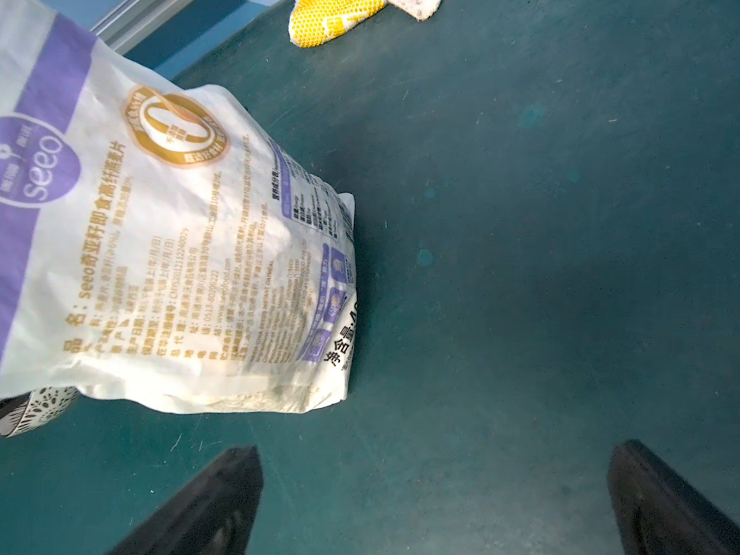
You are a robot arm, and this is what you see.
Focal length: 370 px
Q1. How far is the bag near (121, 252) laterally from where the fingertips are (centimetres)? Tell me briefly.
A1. Maybe 11.8cm left.

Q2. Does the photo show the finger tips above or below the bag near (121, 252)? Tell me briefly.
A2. In the photo, the finger tips are below the bag near (121, 252).

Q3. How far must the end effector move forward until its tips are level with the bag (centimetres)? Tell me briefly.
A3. 6.8cm more.

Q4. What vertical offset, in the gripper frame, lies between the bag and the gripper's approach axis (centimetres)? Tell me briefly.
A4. Offset is 2.7cm up.

